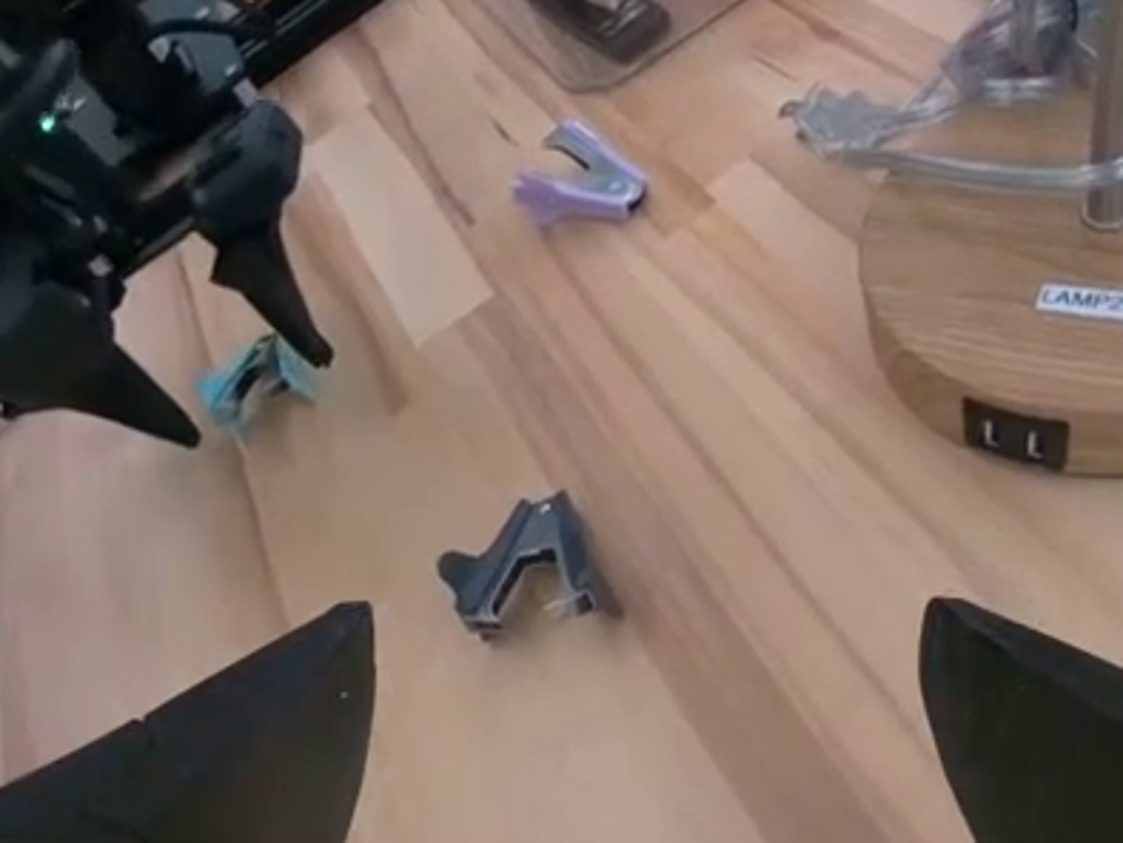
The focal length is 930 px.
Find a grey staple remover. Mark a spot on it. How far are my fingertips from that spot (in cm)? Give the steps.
Where the fingertips would meet: at (658, 638), depth ≈ 10.9 cm
Grey staple remover: at (514, 568), depth ≈ 30.4 cm
Forward = object depth − fingertip depth = 30.4 − 10.9 = 19.5 cm
Right of the fingertips ≈ -2.8 cm
Down from the fingertips ≈ 1.0 cm
Straight-line distance = √(forward² + right² + down²) = √(19.5² + (-2.8)² + 1.0²) = 19.7 cm
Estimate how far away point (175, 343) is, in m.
0.484
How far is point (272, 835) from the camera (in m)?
0.076
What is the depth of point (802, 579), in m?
0.281
